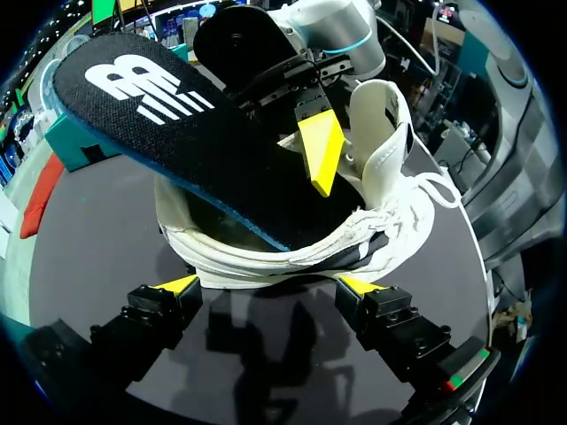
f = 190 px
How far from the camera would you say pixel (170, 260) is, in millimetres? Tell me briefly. The depth is 177 mm.
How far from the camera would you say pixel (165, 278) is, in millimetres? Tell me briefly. The depth is 166 mm.
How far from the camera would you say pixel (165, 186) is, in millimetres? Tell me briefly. The depth is 89 mm.
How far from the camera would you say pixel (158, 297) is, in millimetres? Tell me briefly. The depth is 61 mm.
